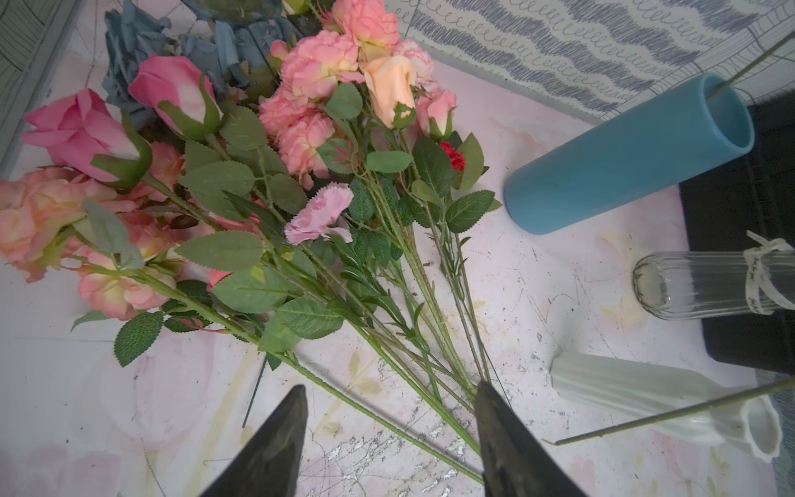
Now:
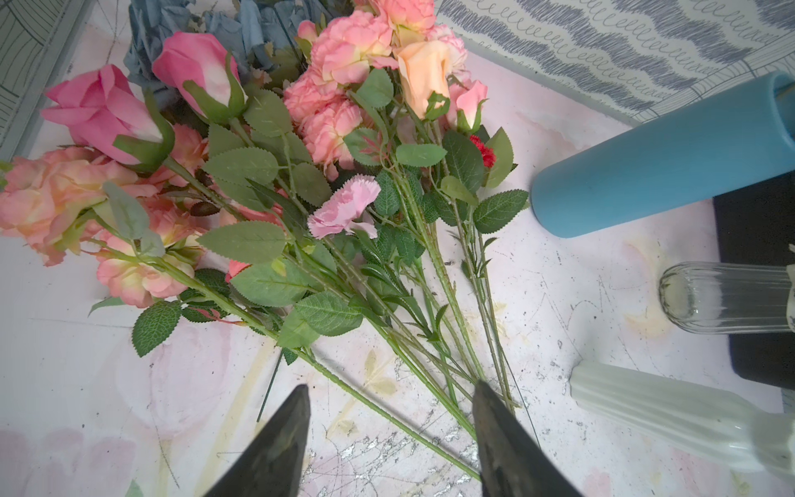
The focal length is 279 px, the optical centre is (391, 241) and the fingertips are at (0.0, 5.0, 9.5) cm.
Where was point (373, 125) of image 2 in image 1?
[345, 136]
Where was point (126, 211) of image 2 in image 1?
[105, 226]
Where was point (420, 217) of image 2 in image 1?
[395, 220]
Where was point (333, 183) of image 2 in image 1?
[309, 191]
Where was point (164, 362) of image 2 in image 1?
[148, 373]
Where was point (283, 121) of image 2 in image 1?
[258, 135]
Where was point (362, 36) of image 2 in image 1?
[329, 53]
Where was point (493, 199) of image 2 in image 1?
[462, 200]
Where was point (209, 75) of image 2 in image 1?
[184, 95]
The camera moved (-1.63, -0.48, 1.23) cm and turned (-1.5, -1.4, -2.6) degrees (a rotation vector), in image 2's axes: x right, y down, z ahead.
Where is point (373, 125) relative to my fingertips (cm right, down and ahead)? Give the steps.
Same point in image 1: (345, 136)
Lens distortion: small
Without the rotation = (345, 136) rotated by (1.5, 1.4, 2.6) degrees = (357, 126)
Shift in x = 357 − 373 = -16 px
Pixels from centre = 357 − 391 = -34 px
Depth = (focal length × move right − pixels from centre × move ahead) / shift = (279 × (-1.63) − (-34) × 1.23) / (-16) = (-454.77 − (-41.82)) / (-16) = -412.95 / (-16) = 25.8 cm
Right of the camera ≈ -1.7 cm
Down from the camera ≈ -10.0 cm
From the fingertips = (right, down, depth) − fingertips = (-1.7, -10.0, 25.8) − (0.0, 5.0, 9.5) = (-1.7, -15.0, 16.3) cm
Between the fingers? no
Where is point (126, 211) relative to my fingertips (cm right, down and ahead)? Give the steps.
Same point in image 1: (105, 226)
Lens distortion: small
Without the rotation = (105, 226) rotated by (1.5, 1.4, 2.6) degrees = (119, 207)
Shift in x = 119 − 126 = -7 px, too small to triangulate
Estimated depth ≈ 17.4 cm
Right of the camera = (x − centre x) × depth / focal length = (126 − 391) × 17.4 / 279 = -16.5 cm
Down from the camera = (y − centre y) × depth / focal length = (211 − 241) × 17.4 / 279 = -1.9 cm
From the fingertips = (right, down, depth) − fingertips = (-16.5, -1.9, 17.4) − (0.0, 5.0, 9.5) = (-16.5, -6.9, 7.9) cm
Between the fingers? no
